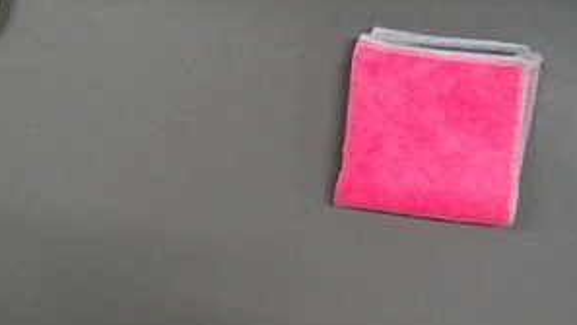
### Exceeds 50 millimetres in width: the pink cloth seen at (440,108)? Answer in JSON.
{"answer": true}

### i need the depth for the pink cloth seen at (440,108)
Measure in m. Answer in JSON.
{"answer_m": 0.499}

